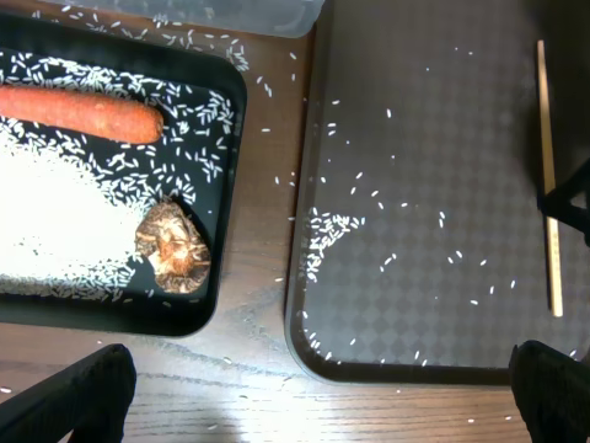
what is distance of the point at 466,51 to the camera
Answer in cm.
That's 32.9 cm.
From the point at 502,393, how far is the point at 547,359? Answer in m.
About 0.311 m.
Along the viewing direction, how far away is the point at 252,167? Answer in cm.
The point at 252,167 sits about 31.1 cm away.
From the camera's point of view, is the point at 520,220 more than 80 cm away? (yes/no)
no
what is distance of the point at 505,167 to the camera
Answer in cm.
33.3 cm or so.
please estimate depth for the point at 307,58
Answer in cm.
Close to 31.5 cm.
